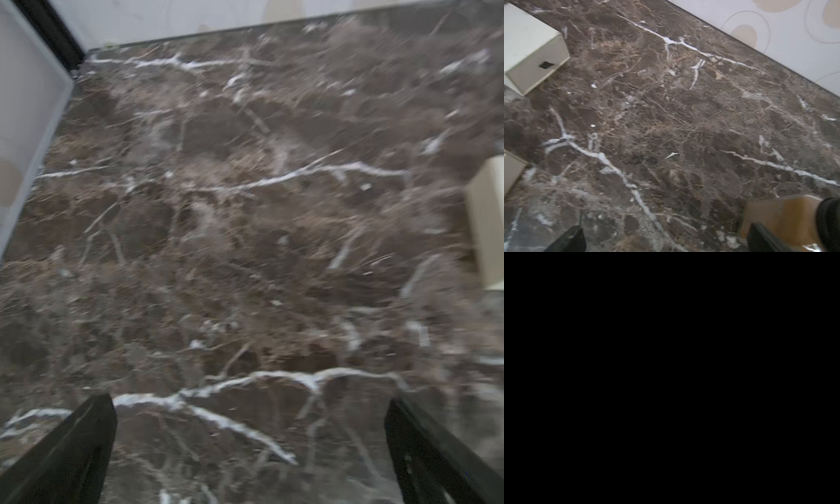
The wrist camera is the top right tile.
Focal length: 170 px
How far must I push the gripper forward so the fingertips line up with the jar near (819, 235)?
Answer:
11 millimetres
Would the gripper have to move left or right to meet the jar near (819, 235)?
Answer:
right
